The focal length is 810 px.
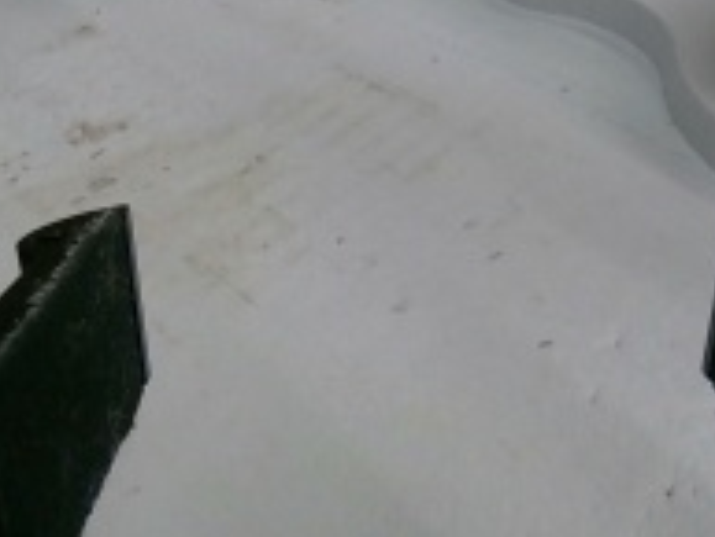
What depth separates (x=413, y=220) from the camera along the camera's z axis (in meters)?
0.238

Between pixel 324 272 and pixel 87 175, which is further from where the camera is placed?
pixel 87 175

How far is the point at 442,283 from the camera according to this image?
0.718ft

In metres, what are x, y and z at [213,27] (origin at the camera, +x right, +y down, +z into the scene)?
(-0.058, -0.097, 0.330)

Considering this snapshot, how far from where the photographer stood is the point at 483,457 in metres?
0.179

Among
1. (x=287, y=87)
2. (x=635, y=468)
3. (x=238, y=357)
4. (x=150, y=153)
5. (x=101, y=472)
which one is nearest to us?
(x=101, y=472)

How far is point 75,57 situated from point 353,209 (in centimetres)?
14.8

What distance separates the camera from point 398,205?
243mm

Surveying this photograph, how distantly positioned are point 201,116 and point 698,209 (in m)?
0.165

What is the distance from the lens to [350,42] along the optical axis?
31.3cm

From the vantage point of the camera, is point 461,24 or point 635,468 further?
point 461,24

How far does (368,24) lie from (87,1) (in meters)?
0.126

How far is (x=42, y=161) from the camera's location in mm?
271

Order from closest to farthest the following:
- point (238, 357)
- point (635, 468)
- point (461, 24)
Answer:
point (635, 468)
point (238, 357)
point (461, 24)

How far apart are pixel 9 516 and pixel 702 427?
0.155 m

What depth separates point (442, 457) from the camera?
180 millimetres

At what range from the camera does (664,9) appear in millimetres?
291

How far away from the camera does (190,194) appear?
0.832 ft

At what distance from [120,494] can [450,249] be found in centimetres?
10.9

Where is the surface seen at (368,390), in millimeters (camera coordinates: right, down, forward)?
(3, 30, 195)

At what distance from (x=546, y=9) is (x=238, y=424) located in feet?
0.714

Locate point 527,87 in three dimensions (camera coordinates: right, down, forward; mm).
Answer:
(60, -64, 285)

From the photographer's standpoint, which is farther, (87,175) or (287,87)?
(287,87)
